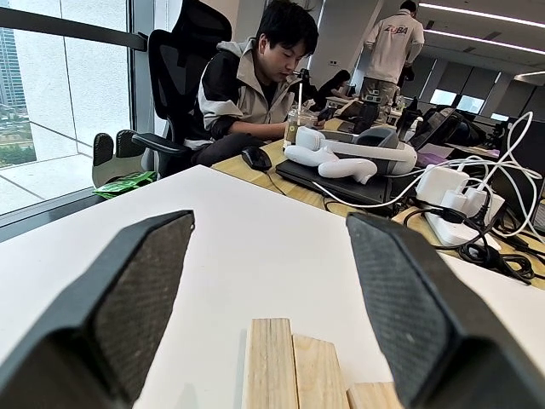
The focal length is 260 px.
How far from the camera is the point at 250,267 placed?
0.976ft

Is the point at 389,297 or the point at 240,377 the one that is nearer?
the point at 389,297

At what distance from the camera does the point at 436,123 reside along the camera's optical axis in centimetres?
82.6

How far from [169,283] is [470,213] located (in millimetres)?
589

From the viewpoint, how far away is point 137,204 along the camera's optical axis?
361 mm

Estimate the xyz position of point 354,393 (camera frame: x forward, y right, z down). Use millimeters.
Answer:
(178, 58, 125)

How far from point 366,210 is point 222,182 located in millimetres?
288

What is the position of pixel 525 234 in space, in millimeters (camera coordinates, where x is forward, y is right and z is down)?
(591, 587, 54)

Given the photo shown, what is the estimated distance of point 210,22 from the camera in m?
1.140

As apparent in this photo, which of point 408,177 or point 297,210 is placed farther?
point 408,177

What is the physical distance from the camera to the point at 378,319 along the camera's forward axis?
7.3cm

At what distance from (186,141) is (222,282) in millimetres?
968

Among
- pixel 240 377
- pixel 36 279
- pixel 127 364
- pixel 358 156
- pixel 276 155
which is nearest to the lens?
pixel 127 364

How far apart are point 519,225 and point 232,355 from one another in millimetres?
674

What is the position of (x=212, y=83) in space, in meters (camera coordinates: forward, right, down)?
(0.937, -0.211, -0.465)

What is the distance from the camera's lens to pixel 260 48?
3.219 ft

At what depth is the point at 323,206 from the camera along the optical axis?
50.4 cm

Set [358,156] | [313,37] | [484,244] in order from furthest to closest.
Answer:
[313,37] → [358,156] → [484,244]

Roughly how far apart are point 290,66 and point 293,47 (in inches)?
2.71

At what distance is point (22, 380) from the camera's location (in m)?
0.041

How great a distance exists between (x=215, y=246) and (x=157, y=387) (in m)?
0.161

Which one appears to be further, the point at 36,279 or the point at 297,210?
the point at 297,210

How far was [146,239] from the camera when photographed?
2.66 inches
